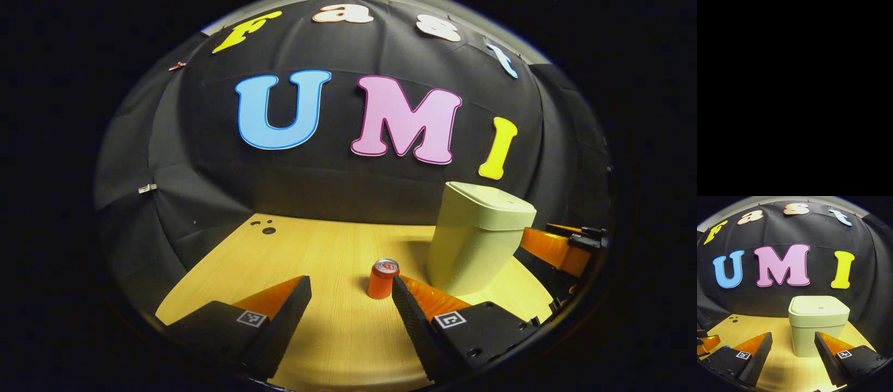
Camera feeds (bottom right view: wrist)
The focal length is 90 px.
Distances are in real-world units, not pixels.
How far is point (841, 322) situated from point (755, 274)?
0.563m

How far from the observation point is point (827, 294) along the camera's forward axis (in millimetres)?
600

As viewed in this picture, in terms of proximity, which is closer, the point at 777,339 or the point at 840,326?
the point at 840,326

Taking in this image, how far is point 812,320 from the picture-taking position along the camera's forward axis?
224 millimetres

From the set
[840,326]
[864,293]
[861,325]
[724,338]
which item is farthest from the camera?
[861,325]

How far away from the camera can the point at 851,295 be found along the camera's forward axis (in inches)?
23.55

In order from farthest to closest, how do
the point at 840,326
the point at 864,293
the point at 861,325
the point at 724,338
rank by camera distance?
1. the point at 861,325
2. the point at 864,293
3. the point at 724,338
4. the point at 840,326

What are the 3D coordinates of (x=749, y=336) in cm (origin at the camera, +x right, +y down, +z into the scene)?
(-29.5, 31.7, 45.6)

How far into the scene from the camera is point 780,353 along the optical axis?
1.102 feet

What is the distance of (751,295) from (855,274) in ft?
2.618

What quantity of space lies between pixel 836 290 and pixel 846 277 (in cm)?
13.4

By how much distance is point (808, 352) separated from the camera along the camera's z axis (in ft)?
0.886

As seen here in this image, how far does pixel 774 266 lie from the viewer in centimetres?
51.4

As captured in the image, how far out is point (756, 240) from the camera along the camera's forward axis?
436 mm

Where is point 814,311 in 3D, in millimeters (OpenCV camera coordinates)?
(53, 53, 237)

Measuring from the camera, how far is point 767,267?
0.517 meters

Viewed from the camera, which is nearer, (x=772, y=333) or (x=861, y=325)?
(x=772, y=333)

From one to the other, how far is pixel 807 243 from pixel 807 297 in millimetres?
383

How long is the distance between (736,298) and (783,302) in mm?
409

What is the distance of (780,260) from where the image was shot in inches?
19.69

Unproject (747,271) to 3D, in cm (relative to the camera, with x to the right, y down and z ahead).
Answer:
(-32.5, -17.4, 52.5)

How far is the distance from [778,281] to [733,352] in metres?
0.529
